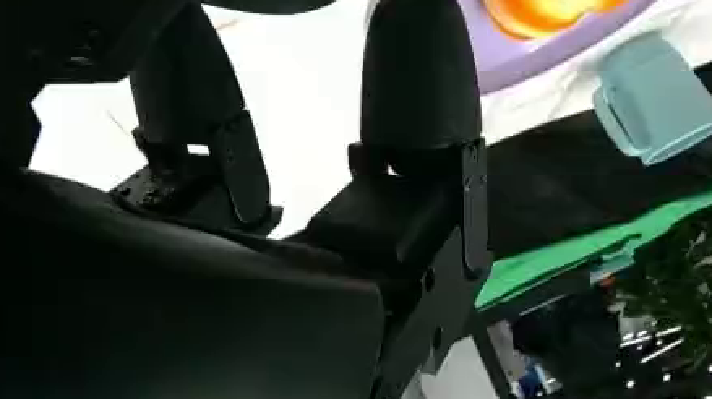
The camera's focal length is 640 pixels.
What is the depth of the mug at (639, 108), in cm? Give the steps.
True span: about 9.0 cm
Endpoints: (606, 134), (692, 70)
Span in pixels = sqrt((692 - 606)^2 + (134 - 70)^2) = 107 px
Distance = focal length * true span / span in pixels = 640 * 9.0 / 107 = 53.8 cm
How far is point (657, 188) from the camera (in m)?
1.040
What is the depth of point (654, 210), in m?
1.029
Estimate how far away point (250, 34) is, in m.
0.288
